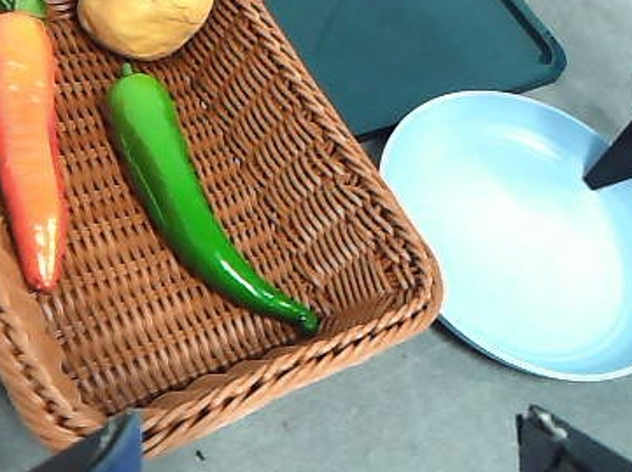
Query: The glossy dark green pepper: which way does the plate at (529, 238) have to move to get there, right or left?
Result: Left.
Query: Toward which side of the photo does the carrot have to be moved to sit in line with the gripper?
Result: Right.
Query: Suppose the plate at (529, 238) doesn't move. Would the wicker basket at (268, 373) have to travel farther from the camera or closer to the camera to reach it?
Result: Farther.
